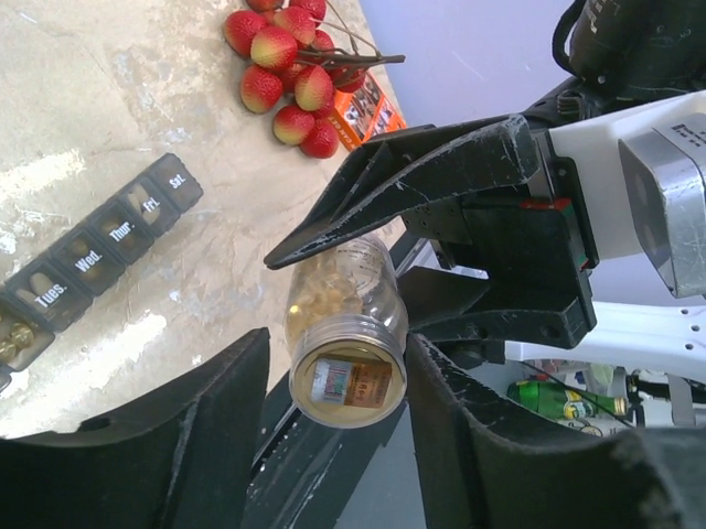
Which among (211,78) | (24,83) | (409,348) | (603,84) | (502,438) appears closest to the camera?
(502,438)

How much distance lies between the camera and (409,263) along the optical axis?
605 millimetres

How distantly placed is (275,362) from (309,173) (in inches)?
7.89

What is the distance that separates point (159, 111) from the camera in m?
0.334

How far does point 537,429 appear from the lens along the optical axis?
0.220 ft

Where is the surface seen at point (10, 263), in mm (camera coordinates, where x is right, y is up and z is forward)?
(-205, 2, 249)

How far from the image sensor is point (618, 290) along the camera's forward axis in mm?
692

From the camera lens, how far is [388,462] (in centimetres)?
49.7

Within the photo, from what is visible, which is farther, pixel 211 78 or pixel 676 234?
pixel 211 78

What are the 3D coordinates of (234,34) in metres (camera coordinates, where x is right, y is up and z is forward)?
(-0.112, 0.208, 0.380)

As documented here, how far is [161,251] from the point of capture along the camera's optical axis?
32.3 cm

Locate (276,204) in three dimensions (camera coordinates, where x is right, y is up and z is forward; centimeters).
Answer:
(-8.1, 6.2, 41.8)

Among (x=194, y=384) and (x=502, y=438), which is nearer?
(x=502, y=438)

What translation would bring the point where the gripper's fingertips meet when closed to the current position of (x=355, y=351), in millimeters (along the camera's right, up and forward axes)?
(7, -3, -8)

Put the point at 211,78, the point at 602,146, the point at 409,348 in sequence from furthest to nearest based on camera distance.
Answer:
the point at 211,78 → the point at 602,146 → the point at 409,348

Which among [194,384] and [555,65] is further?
[555,65]

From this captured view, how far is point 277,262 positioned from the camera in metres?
0.194

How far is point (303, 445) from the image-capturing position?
40.4 centimetres

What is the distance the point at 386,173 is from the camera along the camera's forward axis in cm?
20.6

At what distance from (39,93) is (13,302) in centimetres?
13.7

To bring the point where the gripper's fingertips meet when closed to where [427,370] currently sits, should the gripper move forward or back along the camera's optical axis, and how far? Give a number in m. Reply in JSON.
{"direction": "back", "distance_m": 0.045}

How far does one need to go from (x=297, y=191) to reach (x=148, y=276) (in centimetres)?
18.0

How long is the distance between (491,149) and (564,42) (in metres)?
0.118

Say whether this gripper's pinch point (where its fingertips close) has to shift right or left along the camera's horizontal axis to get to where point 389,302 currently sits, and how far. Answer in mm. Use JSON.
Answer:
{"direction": "right", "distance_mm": 20}

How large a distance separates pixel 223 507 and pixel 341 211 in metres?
0.131

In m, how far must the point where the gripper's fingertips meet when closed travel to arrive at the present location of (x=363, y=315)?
0.013

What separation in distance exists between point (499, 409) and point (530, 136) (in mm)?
101
